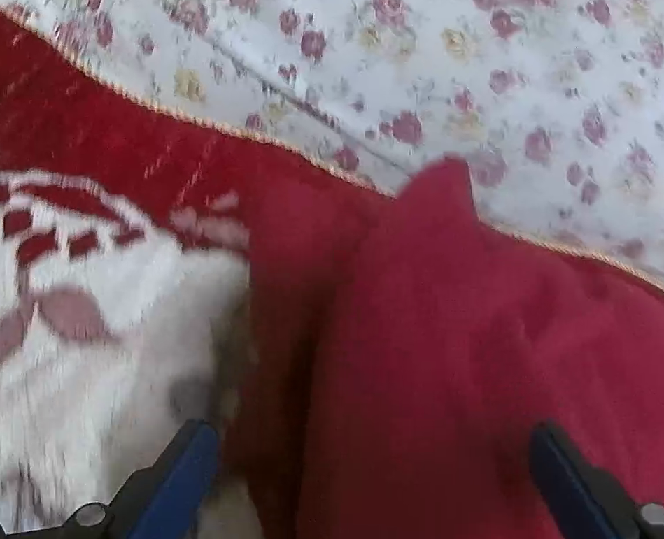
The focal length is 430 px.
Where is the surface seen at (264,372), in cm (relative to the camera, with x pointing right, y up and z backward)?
(-2.7, -4.0, -16.4)

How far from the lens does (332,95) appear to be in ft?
0.99

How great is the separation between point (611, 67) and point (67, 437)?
45.2 cm

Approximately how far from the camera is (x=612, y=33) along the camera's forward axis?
27.4 cm

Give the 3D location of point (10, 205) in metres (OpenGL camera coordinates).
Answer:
(-0.206, 0.045, -0.216)

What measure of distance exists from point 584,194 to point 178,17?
1.205 ft

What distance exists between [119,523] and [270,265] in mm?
137

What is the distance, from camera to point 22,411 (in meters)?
0.15

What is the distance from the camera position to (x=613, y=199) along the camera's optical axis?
33.0 cm

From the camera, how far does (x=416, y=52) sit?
0.29 m

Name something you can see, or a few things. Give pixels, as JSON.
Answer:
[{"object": "small red garment", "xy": [471, 395]}]

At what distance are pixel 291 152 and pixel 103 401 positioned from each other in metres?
0.22

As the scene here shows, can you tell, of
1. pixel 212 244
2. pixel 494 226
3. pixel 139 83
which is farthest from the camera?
pixel 494 226

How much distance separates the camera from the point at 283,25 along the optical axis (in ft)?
0.92

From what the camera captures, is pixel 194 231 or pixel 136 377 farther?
pixel 194 231

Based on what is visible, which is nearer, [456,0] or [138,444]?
[138,444]

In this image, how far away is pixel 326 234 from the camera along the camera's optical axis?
21.1 cm

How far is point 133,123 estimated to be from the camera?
0.28 metres
